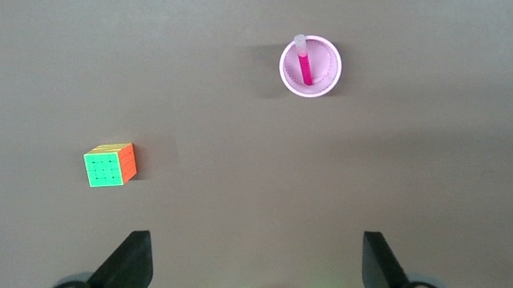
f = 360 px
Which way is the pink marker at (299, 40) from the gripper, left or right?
I'm going with right.
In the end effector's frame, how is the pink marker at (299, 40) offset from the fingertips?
Go 3.6cm to the right, 14.2cm up and 35.5cm forward.
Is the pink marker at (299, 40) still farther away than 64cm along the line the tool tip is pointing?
no
